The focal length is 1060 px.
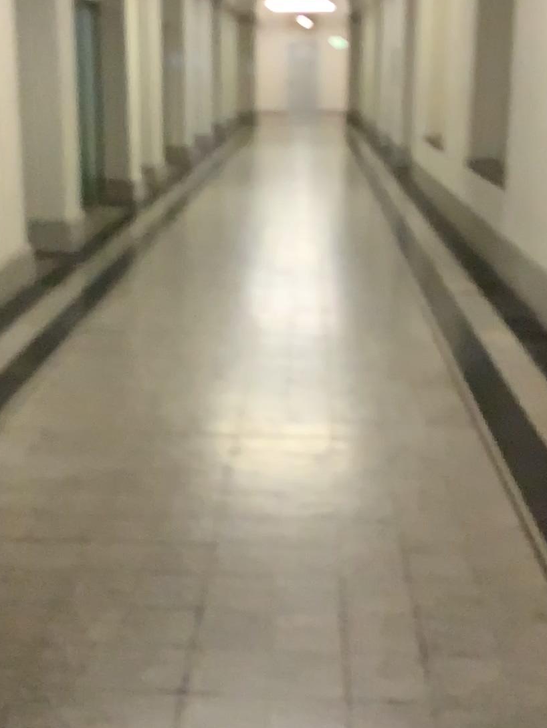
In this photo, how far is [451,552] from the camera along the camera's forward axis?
3.34 m

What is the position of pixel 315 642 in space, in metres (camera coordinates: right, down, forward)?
(0.11, 0.72, 2.82)

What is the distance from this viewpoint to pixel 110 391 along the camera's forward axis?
4.74 meters

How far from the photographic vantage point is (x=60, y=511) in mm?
3586

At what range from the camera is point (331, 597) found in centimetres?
305

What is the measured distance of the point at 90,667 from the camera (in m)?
2.70

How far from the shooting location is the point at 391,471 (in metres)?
3.95

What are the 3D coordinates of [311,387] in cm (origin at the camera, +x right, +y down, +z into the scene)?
(17, 10, 484)

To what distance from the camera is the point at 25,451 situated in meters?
4.08

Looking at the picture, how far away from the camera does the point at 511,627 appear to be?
115 inches

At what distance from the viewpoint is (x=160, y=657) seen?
275 cm

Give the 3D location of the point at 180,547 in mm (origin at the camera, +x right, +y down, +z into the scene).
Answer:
(-290, 570, 3347)
